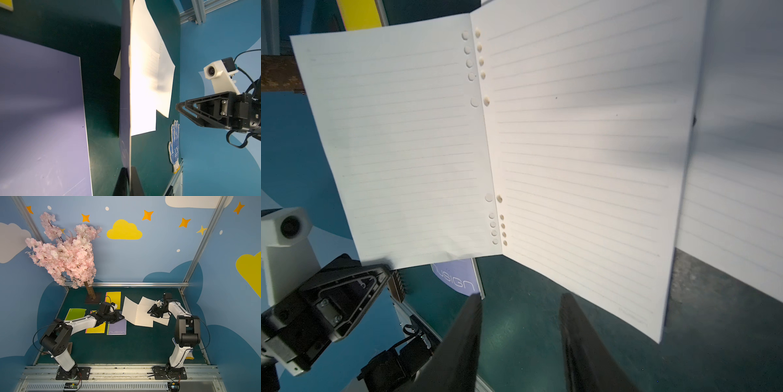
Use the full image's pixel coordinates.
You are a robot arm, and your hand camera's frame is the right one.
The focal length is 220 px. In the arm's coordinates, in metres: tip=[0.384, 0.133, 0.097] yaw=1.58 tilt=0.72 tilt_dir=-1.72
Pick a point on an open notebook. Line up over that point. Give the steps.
Open notebook: at (575, 153)
Spot straight below the gripper: (516, 313)
Error right in the image ~ -0.021 m, ignoring height (the point only appears right of the landing spot because of the viewpoint)
Error up in the image ~ 0.049 m
Image right, in the arm's axes = (cos(yaw), sin(yaw)) = (cos(1.58), sin(1.58)) = (-0.009, 1.000)
Image up, in the arm's axes = (-sin(yaw), cos(yaw)) = (-1.000, -0.009)
Move = error right * image right + error up * image up = -0.021 * (-0.009, 1.000) + 0.049 * (-1.000, -0.009) = (-0.049, -0.021) m
New position = tip + move = (0.384, 0.133) + (-0.049, -0.021) = (0.335, 0.112) m
Distance to move = sqrt((-0.049)**2 + (-0.021)**2) = 0.053 m
Lined up before moving (within 0.02 m)? 0.053 >= 0.02, so no
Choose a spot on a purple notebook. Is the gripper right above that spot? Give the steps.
Purple notebook: at (456, 277)
Spot straight below the gripper: (516, 313)
Error right in the image ~ -0.191 m
Error up in the image ~ -0.149 m, ignoring height (the point only appears above the landing spot because of the viewpoint)
Image right, in the arm's axes = (cos(yaw), sin(yaw)) = (cos(1.58), sin(1.58)) = (-0.009, 1.000)
Image up, in the arm's axes = (-sin(yaw), cos(yaw)) = (-1.000, -0.009)
Move = error right * image right + error up * image up = -0.191 * (-0.009, 1.000) + (-0.149) * (-1.000, -0.009) = (0.151, -0.190) m
New position = tip + move = (0.384, 0.133) + (0.151, -0.190) = (0.535, -0.057) m
Distance to move = sqrt(0.151**2 + (-0.190)**2) = 0.243 m
Lined up (within 0.02 m)? 0.243 >= 0.02, so no
